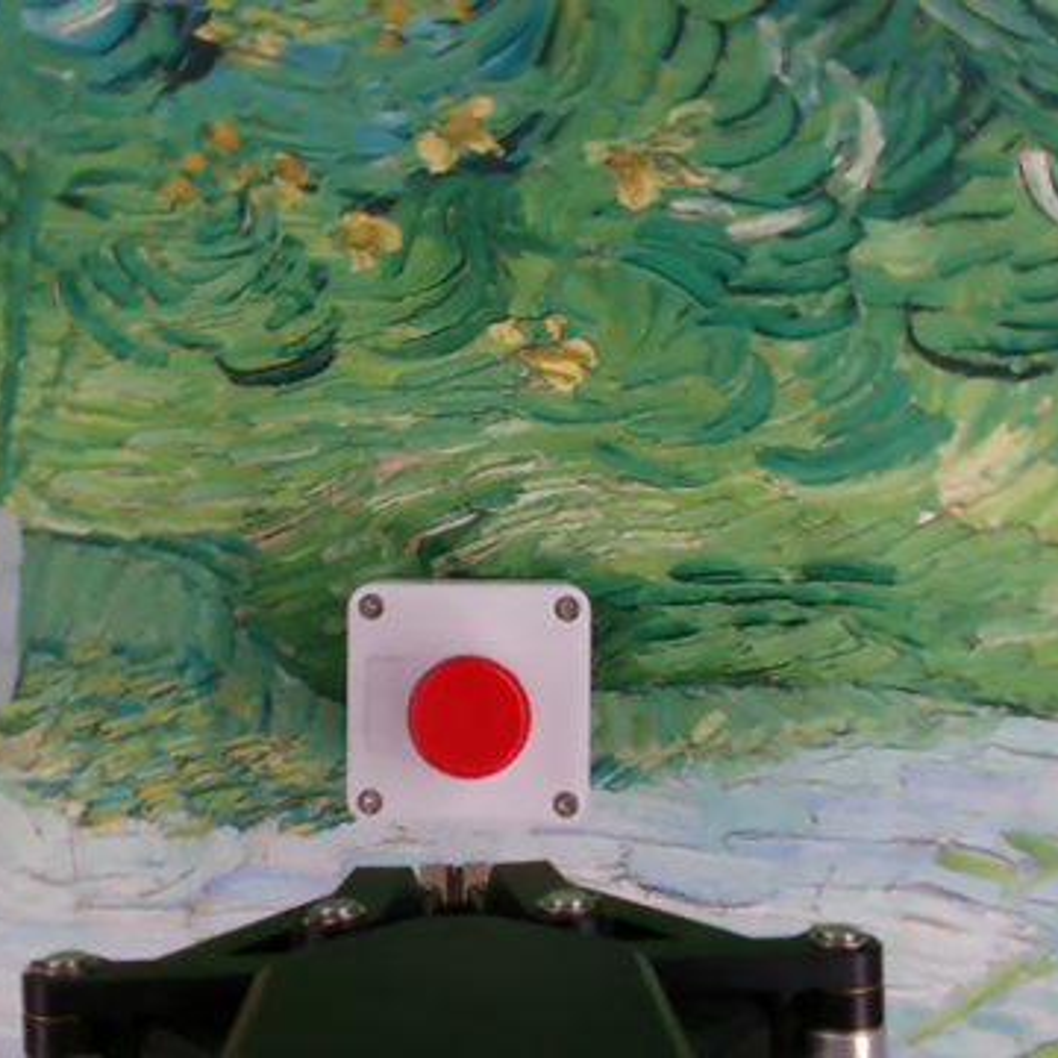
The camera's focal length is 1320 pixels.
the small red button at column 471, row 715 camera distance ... 37.0 centimeters.
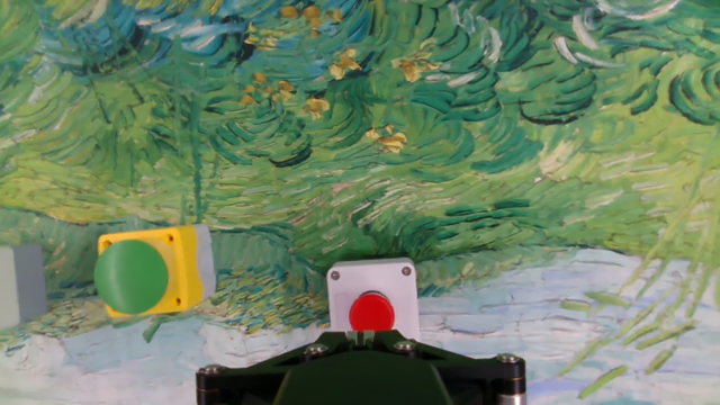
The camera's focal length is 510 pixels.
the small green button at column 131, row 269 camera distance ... 41.0 centimeters.
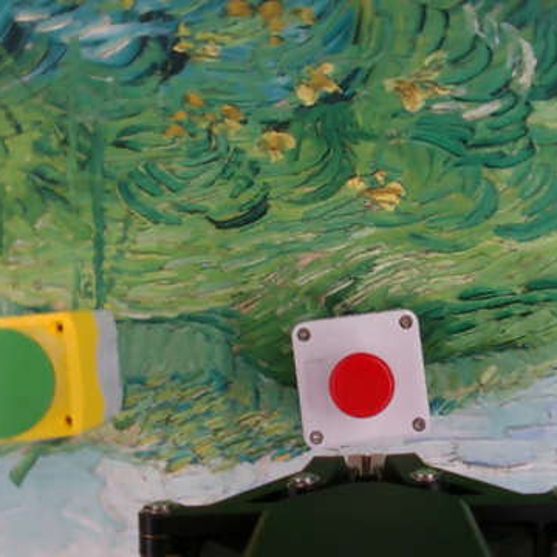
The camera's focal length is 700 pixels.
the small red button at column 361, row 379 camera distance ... 37.1 centimeters.
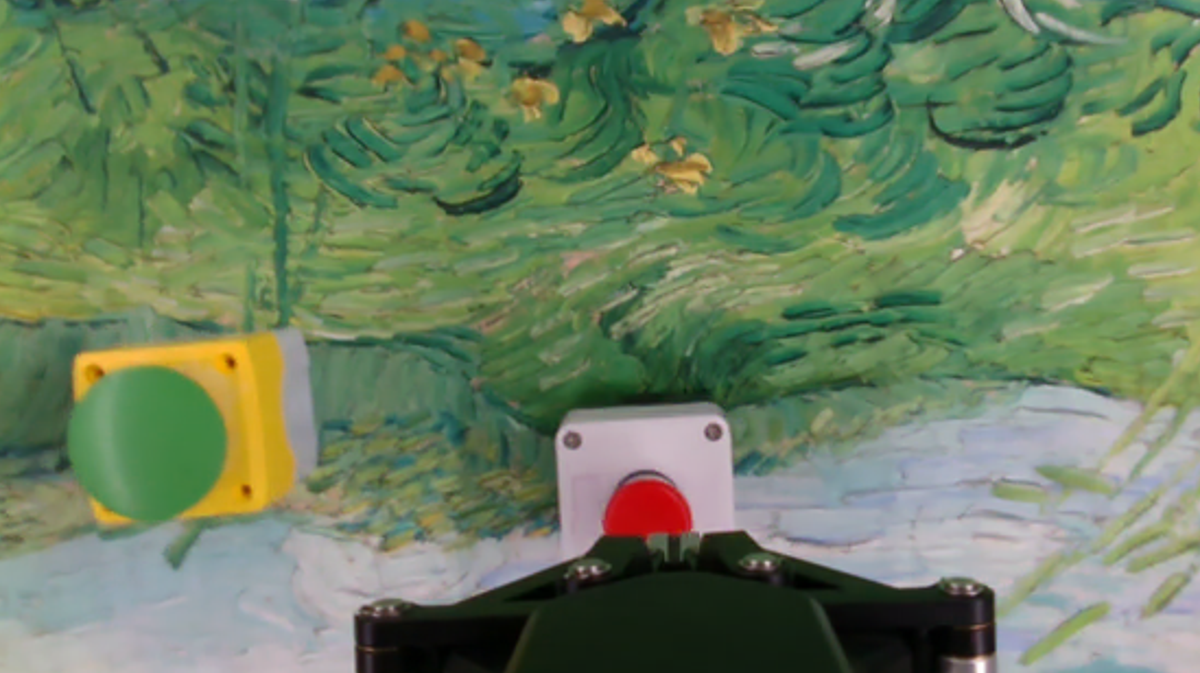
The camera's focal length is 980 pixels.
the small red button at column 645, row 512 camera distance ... 35.7 centimeters.
